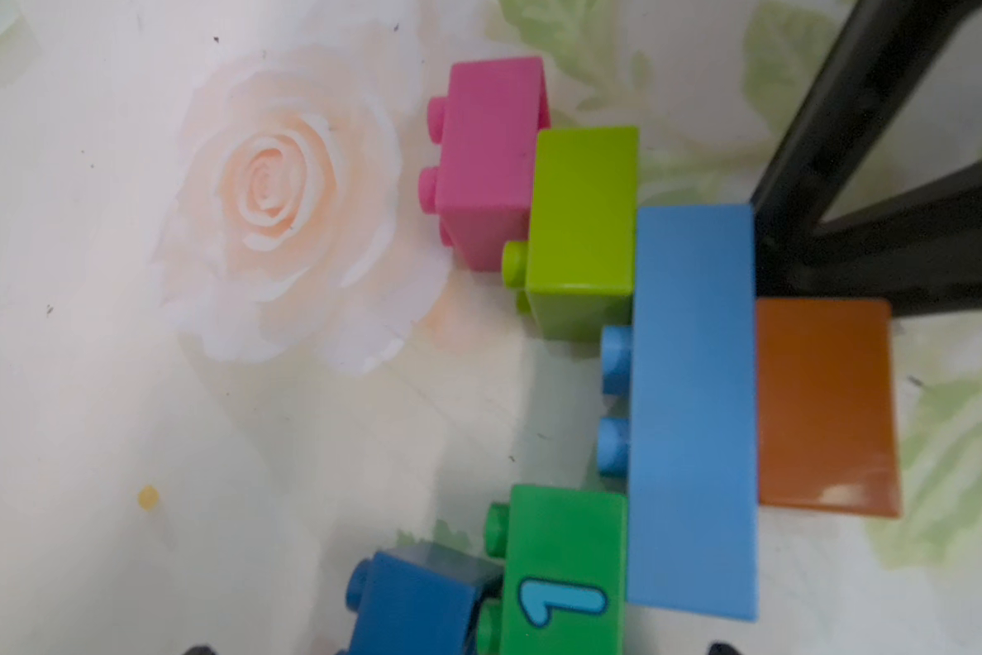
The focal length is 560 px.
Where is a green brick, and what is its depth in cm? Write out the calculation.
Location: (557, 534)
Edge pixels: (495, 600), (623, 605)
Span in the image = sqrt((623 - 495)^2 + (605 - 600)^2) = 128 px
Actual span: about 2.1 cm
Distance from the camera = focal length * actual span / span in the image = 560 * 2.1 / 128 = 9.2 cm
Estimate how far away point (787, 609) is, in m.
0.110
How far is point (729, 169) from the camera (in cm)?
13.2
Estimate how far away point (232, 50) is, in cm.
17.9
